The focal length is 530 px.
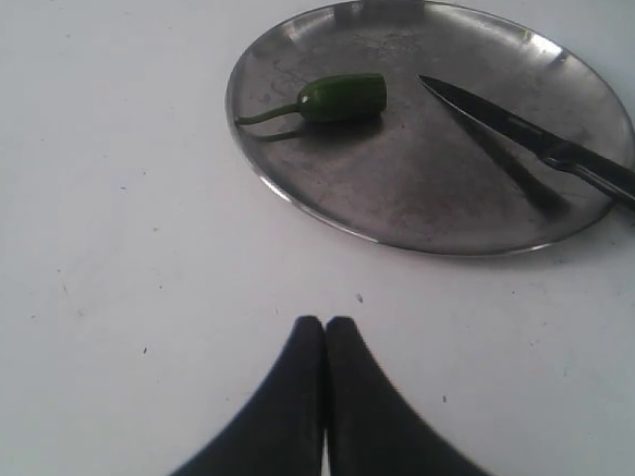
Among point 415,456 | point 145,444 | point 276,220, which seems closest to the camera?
point 415,456

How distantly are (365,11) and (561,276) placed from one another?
0.256 metres

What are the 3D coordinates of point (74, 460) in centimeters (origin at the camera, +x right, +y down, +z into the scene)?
(-8.6, 7.9, 19.6)

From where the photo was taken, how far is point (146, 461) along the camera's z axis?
0.648 ft

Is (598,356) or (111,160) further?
(111,160)

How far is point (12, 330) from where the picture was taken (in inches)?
8.97

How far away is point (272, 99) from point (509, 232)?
16.6 centimetres

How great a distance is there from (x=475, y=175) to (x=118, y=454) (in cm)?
22.9

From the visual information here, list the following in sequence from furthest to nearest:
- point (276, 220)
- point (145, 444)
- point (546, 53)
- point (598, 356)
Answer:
point (546, 53) → point (276, 220) → point (598, 356) → point (145, 444)

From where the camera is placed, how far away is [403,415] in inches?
3.14

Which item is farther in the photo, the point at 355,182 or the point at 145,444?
the point at 355,182

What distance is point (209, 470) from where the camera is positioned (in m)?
0.066

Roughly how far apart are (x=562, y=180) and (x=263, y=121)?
0.181 meters

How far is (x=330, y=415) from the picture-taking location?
9.2cm

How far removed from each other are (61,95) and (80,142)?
0.167 ft

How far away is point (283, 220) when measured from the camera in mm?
280

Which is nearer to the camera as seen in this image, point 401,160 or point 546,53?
point 401,160

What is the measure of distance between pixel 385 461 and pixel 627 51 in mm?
452

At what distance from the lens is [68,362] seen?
0.722ft

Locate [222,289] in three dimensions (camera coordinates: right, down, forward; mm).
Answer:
(-44, 24, 249)

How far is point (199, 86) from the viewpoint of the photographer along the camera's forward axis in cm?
35.4

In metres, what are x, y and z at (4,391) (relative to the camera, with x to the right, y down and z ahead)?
(-0.120, 0.059, 0.210)

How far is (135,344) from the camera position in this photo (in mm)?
227
